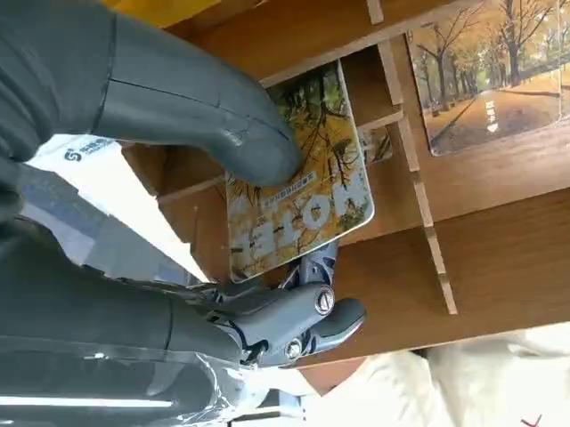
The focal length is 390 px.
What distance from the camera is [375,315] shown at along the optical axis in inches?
8.18

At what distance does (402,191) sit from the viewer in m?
0.211

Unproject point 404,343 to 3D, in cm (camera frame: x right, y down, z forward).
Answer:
(6.1, 6.6, 19.5)

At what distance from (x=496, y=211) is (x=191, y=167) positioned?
6.77 inches

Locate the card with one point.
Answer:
(299, 191)

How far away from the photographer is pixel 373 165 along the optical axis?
0.202 m

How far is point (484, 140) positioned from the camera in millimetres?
200

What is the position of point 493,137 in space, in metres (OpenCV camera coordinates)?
(0.108, -0.039, 0.198)

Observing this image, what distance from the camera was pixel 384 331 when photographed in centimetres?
20.2

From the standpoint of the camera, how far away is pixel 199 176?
6.30 inches

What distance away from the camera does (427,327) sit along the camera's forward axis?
0.195 meters

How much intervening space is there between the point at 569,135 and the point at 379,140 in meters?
0.099

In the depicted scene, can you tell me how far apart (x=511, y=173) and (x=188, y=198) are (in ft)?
0.569

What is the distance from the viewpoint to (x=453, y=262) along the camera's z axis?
0.210 metres

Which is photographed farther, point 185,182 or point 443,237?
point 443,237

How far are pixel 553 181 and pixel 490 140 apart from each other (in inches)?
1.91
